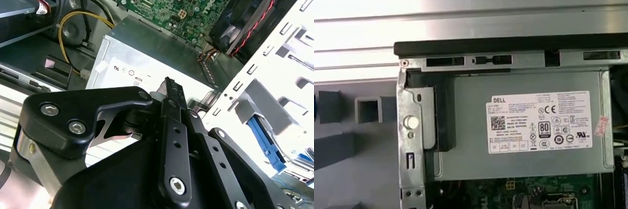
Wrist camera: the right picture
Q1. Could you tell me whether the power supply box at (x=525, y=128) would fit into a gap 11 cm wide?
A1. Yes.

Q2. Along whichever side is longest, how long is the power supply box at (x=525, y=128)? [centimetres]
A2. 10.7 cm.

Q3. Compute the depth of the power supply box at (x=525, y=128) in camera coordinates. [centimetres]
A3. 22.2 cm.

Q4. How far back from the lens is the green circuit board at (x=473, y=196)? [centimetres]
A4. 35.8 cm.

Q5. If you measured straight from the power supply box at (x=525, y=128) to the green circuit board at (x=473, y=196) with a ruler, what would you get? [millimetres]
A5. 177 mm.

